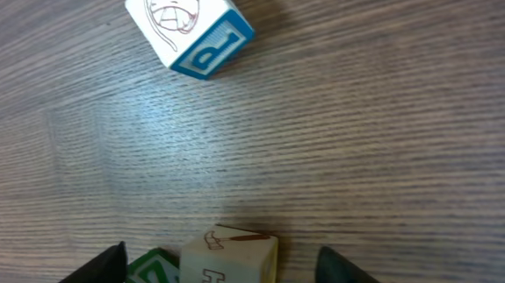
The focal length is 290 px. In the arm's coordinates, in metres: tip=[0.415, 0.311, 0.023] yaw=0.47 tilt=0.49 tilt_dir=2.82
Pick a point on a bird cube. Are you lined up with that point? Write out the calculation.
Bird cube: at (198, 30)
Going straight down, the gripper lands at: (223, 256)
Offset right in the picture ≈ -0.008 m
Offset up in the picture ≈ 0.076 m
Picture right, in the arm's axes = (cos(yaw), sin(yaw)) = (cos(0.47), sin(0.47)) = (0.892, 0.453)
Picture up, in the arm's axes = (-sin(yaw), cos(yaw)) = (-0.453, 0.892)
Move = offset right × picture right + offset up × picture up = -0.008 × (0.892, 0.453) + 0.076 × (-0.453, 0.892) = (-0.042, 0.064) m
New position = tip + move = (0.415, 0.311) + (-0.042, 0.064) = (0.373, 0.375) m
Distance to move = √((-0.042)² + 0.064²) = 0.077 m
Lined up (within 0.02 m)? 0.077 ≥ 0.02, so no
